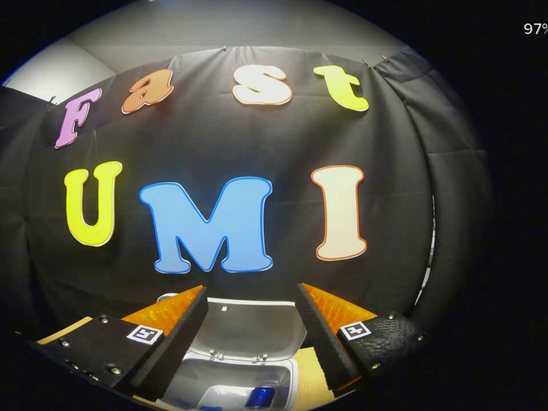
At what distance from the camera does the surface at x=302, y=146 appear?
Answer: The z-distance from the camera to the surface at x=302, y=146 is 0.465 meters.
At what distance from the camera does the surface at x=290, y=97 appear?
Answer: The z-distance from the camera to the surface at x=290, y=97 is 0.467 meters.
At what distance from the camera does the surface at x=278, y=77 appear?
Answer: The z-distance from the camera to the surface at x=278, y=77 is 0.466 meters.
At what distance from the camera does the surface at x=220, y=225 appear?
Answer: The z-distance from the camera to the surface at x=220, y=225 is 0.427 meters.
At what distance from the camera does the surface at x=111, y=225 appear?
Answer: The z-distance from the camera to the surface at x=111, y=225 is 0.356 meters.
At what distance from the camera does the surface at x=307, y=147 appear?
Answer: The z-distance from the camera to the surface at x=307, y=147 is 0.468 meters.
